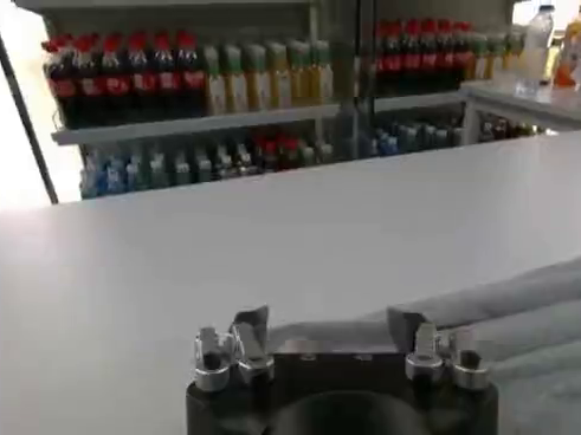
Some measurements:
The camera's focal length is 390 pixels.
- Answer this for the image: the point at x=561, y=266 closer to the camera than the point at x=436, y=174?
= Yes.
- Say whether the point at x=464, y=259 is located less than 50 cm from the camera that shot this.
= Yes.
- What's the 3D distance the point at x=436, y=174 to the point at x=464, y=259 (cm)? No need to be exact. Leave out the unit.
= 22
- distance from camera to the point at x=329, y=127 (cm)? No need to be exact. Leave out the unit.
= 147
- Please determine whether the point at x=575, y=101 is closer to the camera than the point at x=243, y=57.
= Yes.
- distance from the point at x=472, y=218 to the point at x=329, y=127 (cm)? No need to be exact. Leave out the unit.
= 109
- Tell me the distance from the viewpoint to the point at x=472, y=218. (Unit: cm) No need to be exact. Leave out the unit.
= 44
